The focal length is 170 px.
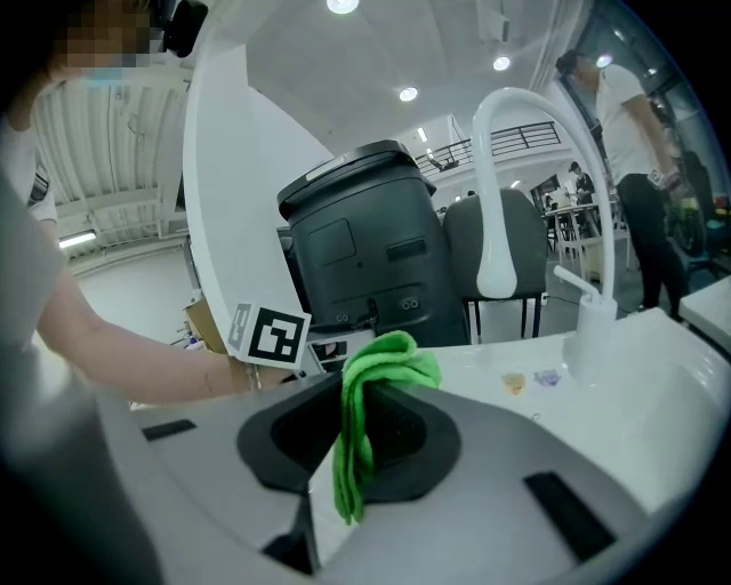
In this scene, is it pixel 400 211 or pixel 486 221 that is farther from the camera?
pixel 400 211

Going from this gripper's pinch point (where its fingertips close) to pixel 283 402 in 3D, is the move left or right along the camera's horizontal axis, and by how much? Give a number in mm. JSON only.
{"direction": "left", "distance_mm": 24}

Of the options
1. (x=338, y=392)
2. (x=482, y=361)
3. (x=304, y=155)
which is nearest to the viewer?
(x=338, y=392)

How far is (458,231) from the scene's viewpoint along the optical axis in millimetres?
565

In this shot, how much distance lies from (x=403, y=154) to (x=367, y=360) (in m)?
0.556

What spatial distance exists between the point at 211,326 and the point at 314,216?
123.8 cm

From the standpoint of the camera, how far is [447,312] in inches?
19.83

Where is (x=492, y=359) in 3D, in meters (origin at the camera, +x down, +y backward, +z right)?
(0.113, -0.232, 0.226)

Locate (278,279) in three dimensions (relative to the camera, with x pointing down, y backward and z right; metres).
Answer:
(-0.040, -0.536, -0.258)

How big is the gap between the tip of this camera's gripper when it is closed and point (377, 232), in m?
0.454

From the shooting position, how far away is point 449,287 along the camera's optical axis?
1.632 ft

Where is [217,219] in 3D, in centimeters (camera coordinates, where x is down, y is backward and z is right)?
(-20.0, -38.3, -38.8)

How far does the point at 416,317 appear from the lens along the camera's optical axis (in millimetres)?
518

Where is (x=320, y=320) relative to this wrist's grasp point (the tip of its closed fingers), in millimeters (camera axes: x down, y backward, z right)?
(58, -542, -133)

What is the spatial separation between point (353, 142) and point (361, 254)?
5.650 m

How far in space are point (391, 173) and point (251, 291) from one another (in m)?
0.538

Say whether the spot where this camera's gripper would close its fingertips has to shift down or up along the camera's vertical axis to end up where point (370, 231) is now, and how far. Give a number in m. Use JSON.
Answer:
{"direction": "up", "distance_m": 0.233}

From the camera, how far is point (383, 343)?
0.324 feet

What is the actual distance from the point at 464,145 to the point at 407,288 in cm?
593.0

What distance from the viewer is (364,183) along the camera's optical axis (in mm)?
470

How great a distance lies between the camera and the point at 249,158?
47.0 centimetres

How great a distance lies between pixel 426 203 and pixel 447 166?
18.571 ft

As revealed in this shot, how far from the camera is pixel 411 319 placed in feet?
1.716

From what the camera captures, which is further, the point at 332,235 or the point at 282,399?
the point at 332,235

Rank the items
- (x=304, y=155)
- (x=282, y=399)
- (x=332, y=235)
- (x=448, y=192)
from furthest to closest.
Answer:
(x=448, y=192) → (x=304, y=155) → (x=332, y=235) → (x=282, y=399)

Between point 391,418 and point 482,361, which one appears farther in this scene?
point 482,361

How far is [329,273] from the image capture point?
0.572m
